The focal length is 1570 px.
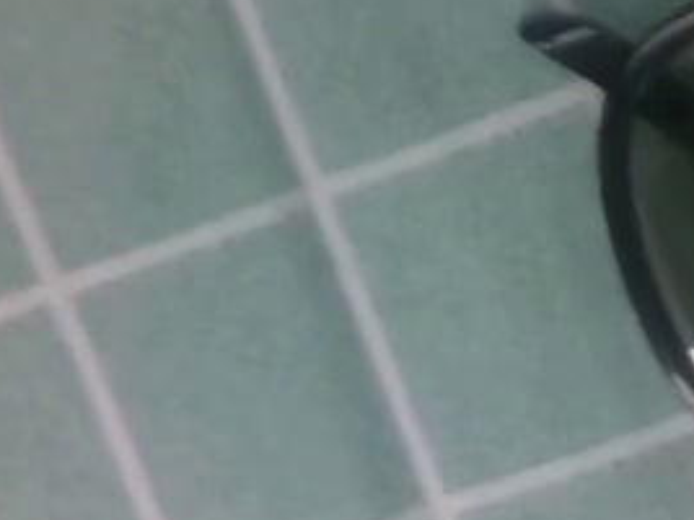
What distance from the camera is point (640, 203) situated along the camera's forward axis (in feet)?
0.69

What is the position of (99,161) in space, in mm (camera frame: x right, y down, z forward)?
(-34, -14, 220)

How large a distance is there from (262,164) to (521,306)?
0.04m

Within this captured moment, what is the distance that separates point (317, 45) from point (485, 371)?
0.05 m

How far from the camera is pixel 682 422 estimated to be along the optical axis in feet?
0.71

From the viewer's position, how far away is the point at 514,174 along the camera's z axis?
0.21 m

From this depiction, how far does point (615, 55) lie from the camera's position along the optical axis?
0.685ft

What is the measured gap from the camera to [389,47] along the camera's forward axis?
0.21m

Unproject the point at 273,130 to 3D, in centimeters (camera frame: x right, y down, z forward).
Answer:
(-1.0, -1.8, 21.6)

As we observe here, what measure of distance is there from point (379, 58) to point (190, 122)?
2.8 cm

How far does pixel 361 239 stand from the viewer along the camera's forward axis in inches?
8.55

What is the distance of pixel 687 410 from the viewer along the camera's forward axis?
0.707 feet

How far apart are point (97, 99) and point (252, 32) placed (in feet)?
0.08

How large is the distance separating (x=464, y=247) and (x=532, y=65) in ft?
0.09

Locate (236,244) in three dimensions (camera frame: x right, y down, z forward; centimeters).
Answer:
(-1.5, -0.2, 21.9)

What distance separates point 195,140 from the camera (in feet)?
0.71

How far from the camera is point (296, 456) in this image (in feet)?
0.73

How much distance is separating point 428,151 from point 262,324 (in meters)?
0.03
